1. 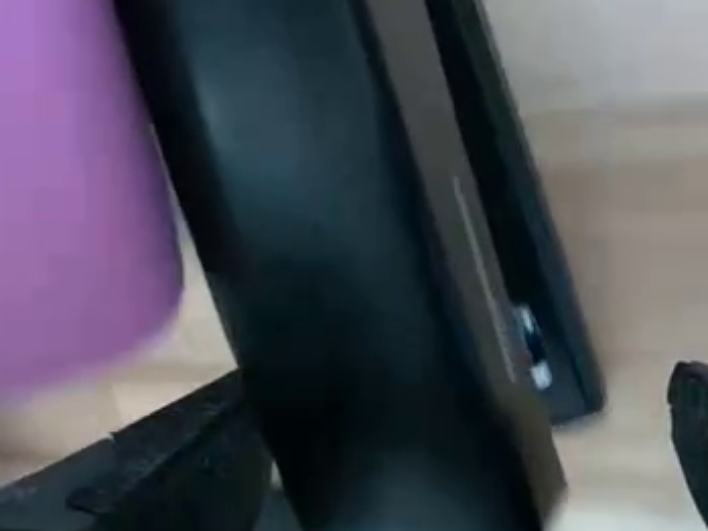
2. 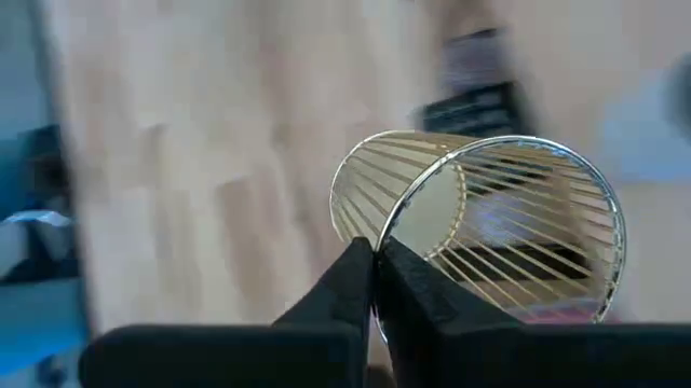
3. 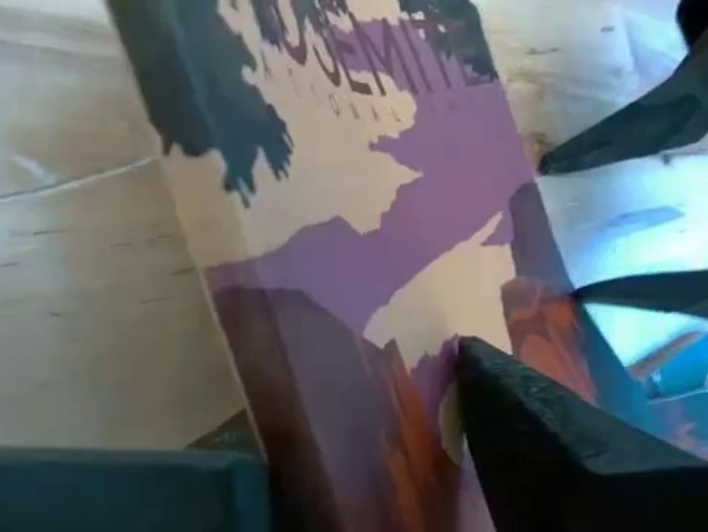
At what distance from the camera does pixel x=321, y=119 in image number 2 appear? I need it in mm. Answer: 435 millimeters
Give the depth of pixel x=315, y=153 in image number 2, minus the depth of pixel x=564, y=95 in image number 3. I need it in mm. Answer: 211 millimeters
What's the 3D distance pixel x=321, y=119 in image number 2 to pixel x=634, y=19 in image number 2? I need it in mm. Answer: 391 millimeters
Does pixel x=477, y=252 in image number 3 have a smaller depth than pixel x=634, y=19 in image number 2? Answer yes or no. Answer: yes
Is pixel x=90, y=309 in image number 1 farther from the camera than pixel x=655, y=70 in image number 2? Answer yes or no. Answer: no
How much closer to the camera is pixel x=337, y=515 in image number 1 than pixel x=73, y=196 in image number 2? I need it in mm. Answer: 368 millimeters
